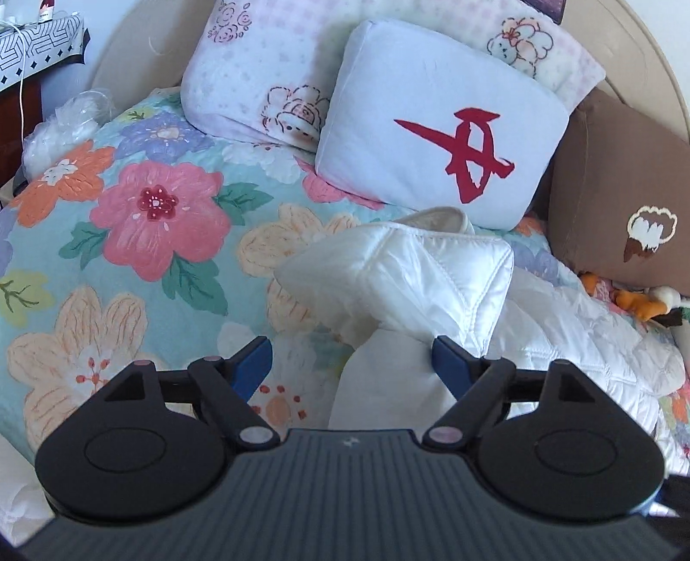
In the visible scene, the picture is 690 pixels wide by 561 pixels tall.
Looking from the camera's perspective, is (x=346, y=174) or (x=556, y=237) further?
(x=556, y=237)

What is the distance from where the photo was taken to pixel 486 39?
347 mm

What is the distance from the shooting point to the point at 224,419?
66 mm

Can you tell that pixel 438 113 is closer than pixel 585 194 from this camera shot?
Yes

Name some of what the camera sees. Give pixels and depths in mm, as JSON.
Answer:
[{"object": "white quilted garment", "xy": [431, 281], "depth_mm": 181}, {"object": "brown cushion", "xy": [621, 194], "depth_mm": 402}, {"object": "pink patterned pillow", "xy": [259, 74], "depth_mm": 359}, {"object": "floral bedspread", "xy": [130, 242], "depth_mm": 239}]

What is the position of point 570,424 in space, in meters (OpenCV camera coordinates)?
(0.051, 0.035, 0.055)

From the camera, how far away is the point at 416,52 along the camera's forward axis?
0.32 meters

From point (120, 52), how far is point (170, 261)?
55.2 centimetres

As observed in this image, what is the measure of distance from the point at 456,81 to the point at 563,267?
1.112ft

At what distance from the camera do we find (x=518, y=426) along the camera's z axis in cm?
5.9

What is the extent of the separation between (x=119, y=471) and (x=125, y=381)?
4.0cm

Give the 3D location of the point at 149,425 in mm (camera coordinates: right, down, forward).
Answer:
(-45, 35, 57)

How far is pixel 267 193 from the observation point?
345 millimetres

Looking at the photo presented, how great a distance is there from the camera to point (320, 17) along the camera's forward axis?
1.086 feet

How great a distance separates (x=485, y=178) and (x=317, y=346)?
304 millimetres

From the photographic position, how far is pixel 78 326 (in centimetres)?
17.8

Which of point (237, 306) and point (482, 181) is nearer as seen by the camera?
point (237, 306)

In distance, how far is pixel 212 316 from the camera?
240 millimetres
